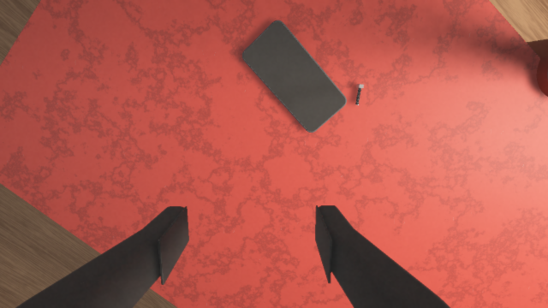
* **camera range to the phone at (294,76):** 41.6cm
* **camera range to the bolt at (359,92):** 42.2cm
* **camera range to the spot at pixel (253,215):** 47.6cm
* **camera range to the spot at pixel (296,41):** 40.5cm
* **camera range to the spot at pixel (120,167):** 45.9cm
